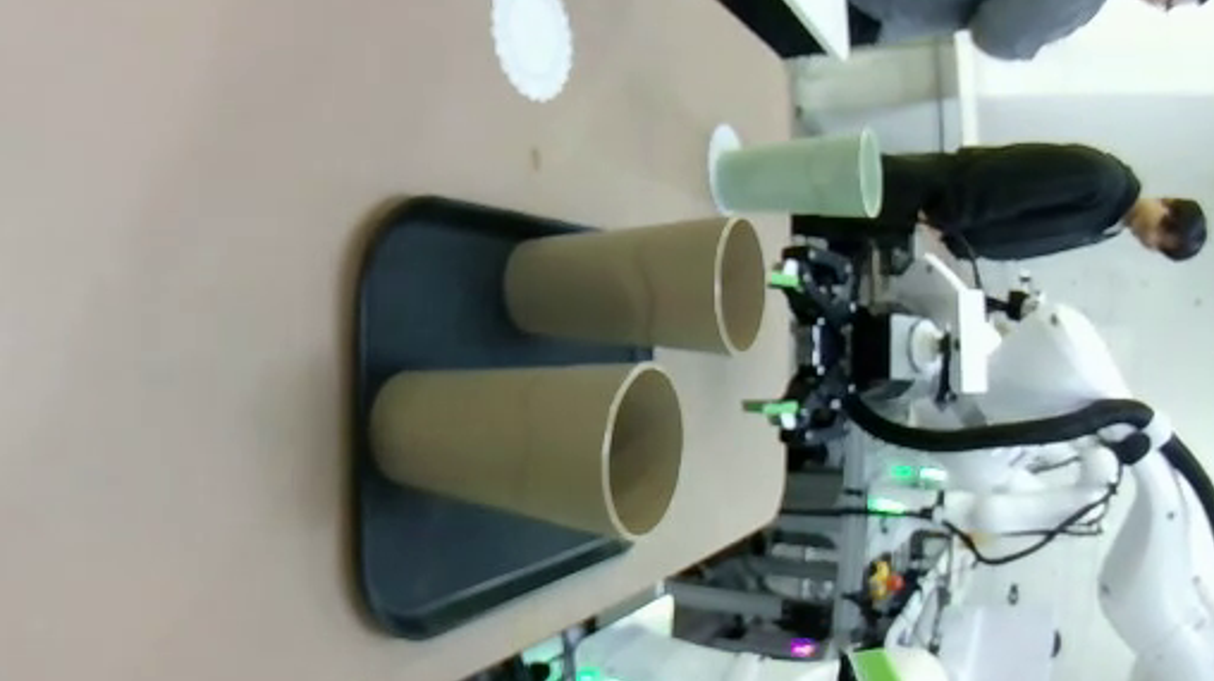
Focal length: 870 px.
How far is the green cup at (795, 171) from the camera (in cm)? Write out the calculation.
True span ≈ 7.4 cm
Edges: (793, 213), (797, 139)
Span in the image = sqrt((797 - 793)^2 + (213 - 139)^2) = 74 px
Distance from the camera = focal length * true span / span in the image = 870 * 7.4 / 74 = 87.0 cm
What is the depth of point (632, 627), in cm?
103.9
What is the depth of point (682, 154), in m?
0.802
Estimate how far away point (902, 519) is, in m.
2.237
